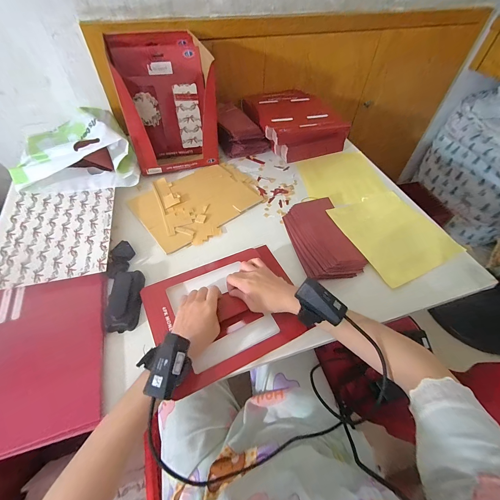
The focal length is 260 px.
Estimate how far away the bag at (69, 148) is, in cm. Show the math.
Endpoints: (9, 170), (136, 156)
True span: about 31.1 cm
Span in pixels = sqrt((136 - 9)^2 + (170 - 156)^2) = 128 px
Distance = focal length * true span / span in pixels = 260 * 31.1 / 128 = 63.2 cm
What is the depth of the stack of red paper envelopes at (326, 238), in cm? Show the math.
Endpoints: (298, 203), (344, 278)
True span: about 18.4 cm
Span in pixels = sqrt((344 - 298)^2 + (278 - 203)^2) = 88 px
Distance = focal length * true span / span in pixels = 260 * 18.4 / 88 = 54.4 cm
